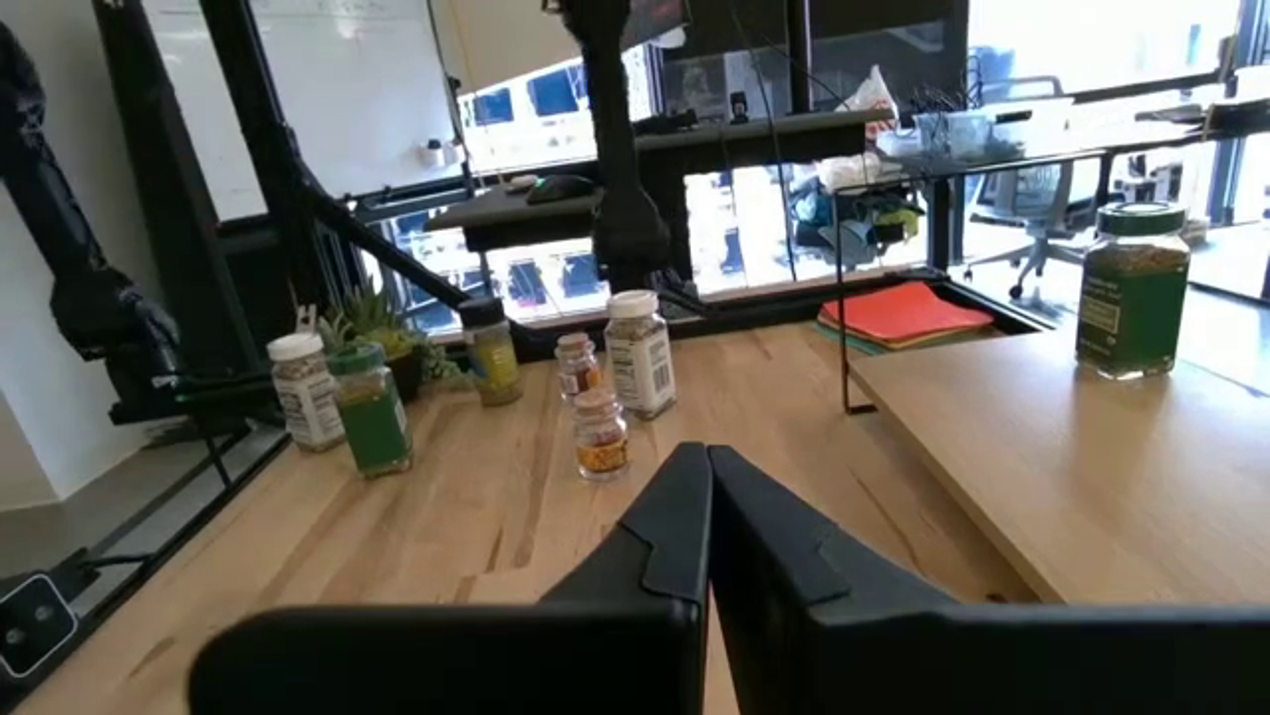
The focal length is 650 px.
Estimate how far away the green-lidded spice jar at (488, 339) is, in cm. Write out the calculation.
True size ≈ 10.9 cm
Edges: (479, 298), (502, 403)
Size in pixels = √((502 - 479)² + (403 - 298)²) = 107 px
Depth = focal length · true size / size in pixels = 650 · 10.9 / 107 = 66.2 cm
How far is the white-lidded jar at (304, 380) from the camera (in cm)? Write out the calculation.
True size ≈ 10.9 cm
Edges: (291, 336), (325, 448)
Size in pixels = √((325 - 291)² + (448 - 336)²) = 117 px
Depth = focal length · true size / size in pixels = 650 · 10.9 / 117 = 60.6 cm
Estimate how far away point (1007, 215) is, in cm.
319.5
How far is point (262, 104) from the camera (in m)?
0.652
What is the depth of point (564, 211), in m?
0.693
